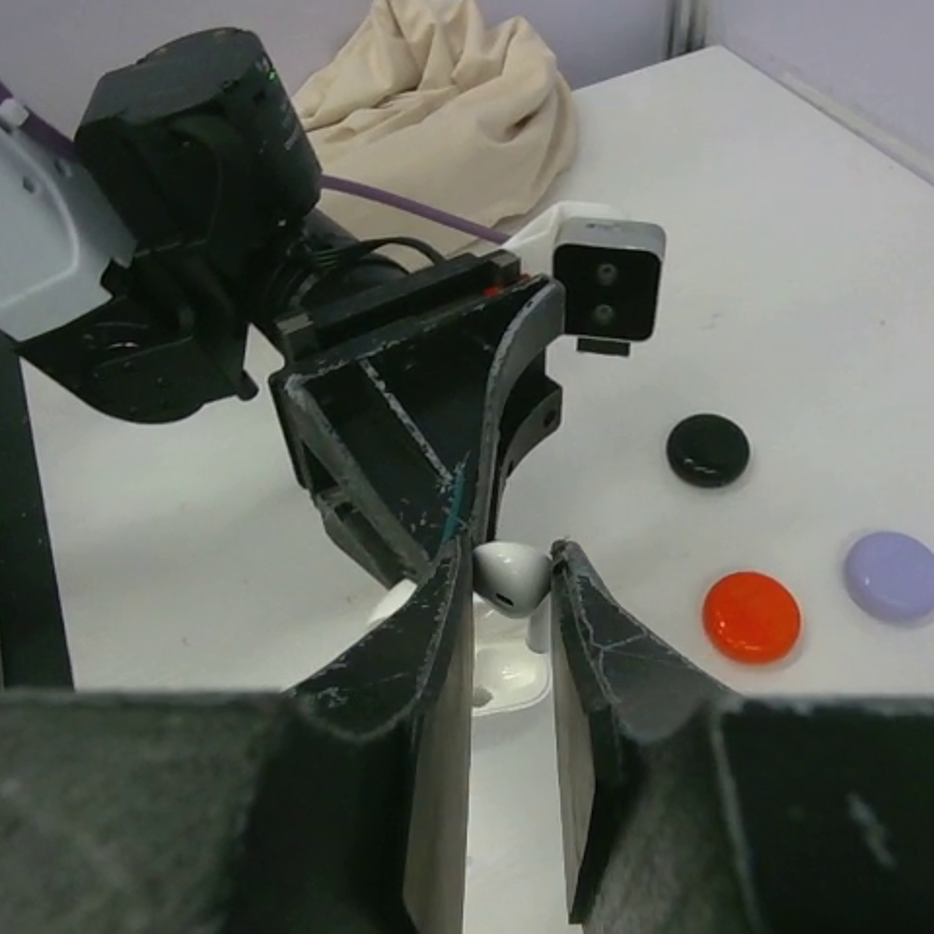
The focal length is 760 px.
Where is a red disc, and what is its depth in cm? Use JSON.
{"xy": [752, 617], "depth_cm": 38.2}
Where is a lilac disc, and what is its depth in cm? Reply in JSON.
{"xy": [896, 574], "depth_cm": 39.1}
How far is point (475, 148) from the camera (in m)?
0.542
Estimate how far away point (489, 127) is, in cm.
55.0
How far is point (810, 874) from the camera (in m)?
0.030
